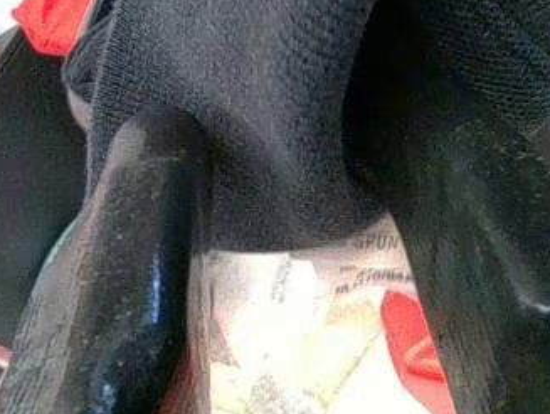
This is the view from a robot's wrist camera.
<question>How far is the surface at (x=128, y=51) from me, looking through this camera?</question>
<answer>The camera is separated from the surface at (x=128, y=51) by 10.7 centimeters.</answer>
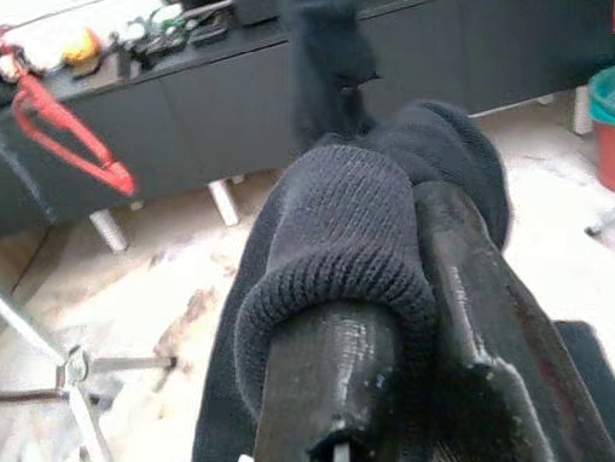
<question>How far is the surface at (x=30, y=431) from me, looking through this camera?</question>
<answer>The camera is separated from the surface at (x=30, y=431) by 101.3 centimeters.</answer>
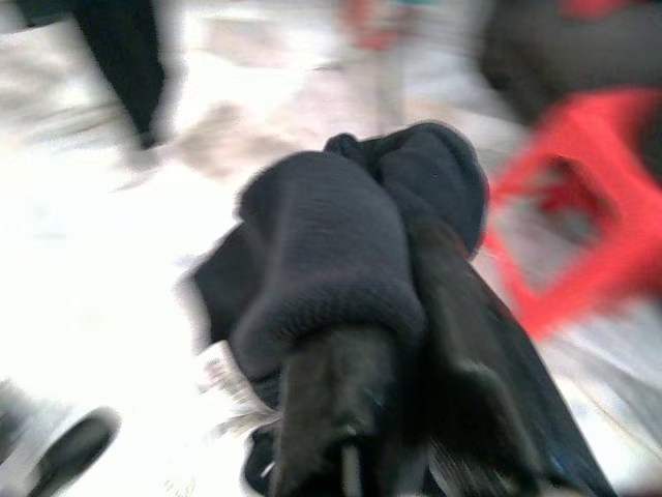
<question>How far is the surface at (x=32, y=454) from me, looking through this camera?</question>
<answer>The camera is separated from the surface at (x=32, y=454) by 68.7 centimeters.</answer>
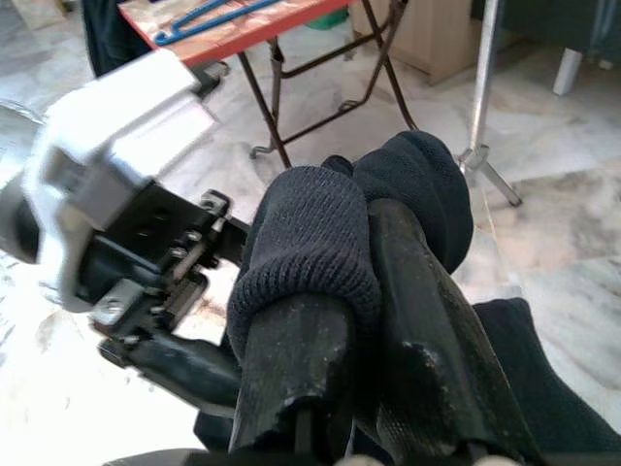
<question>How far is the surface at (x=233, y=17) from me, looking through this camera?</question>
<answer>The camera is separated from the surface at (x=233, y=17) by 55.1 centimeters.</answer>
